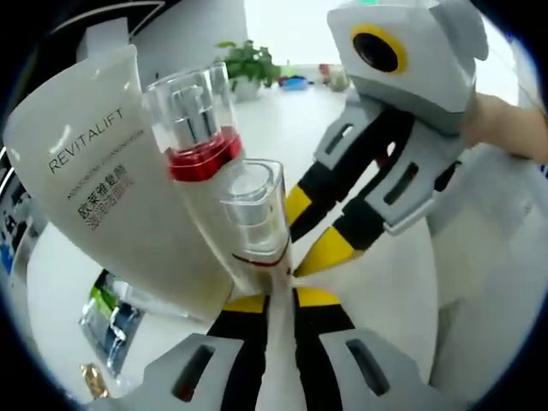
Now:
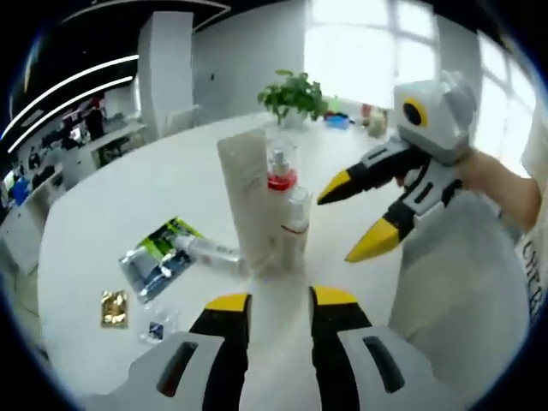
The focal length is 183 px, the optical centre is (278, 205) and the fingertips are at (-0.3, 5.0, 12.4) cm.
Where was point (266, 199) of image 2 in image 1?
[167, 205]
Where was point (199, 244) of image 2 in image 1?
[134, 293]
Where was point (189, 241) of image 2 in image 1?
[125, 290]
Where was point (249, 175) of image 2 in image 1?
[98, 166]
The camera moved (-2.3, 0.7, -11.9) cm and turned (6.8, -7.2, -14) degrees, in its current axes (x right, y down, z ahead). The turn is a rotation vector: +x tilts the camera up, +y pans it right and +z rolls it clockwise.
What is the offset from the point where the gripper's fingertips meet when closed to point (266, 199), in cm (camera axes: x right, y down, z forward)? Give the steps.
In image 1: (167, 205)
Lens distortion: significant, but it mostly cancels in the depth
Corrected for the turn = (167, 205) rotated by (-6.8, 7.2, 14) degrees = (197, 203)
Disparity in x = 197 − 266 = -69 px
Pixels from centre = 197 − 278 = -81 px
Depth = (focal length × move right − pixels from centre × move ahead) / disparity = (183 × (-2.3) − (-81) × (-11.9)) / (-69) = (-420.9 − 963.9) / (-69) = -1384.8 / (-69) = 20.1 cm
Right of the camera = (x − centre x) × depth / focal length = (266 − 278) × 20.1 / 183 = -1.3 cm
Down from the camera = (y − centre y) × depth / focal length = (199 − 205) × 20.1 / 183 = -0.7 cm
From the fingertips = (right, down, depth) − fingertips = (-1.3, -0.7, 20.1) − (-0.3, 5.0, 12.4) = (-1.0, -5.7, 7.7) cm
Would closing now pinch that exact spot? no
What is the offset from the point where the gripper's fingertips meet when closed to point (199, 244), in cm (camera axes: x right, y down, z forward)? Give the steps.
In image 1: (134, 293)
Lens distortion: too large to triangulate
Estimated depth ≈ 24.6 cm
Right of the camera ≈ -11.5 cm
Down from the camera ≈ 5.7 cm
From the fingertips = (right, down, depth) − fingertips = (-11.5, 5.7, 24.6) − (-0.3, 5.0, 12.4) = (-11.2, 0.7, 12.2) cm
Would closing now pinch that exact spot? no
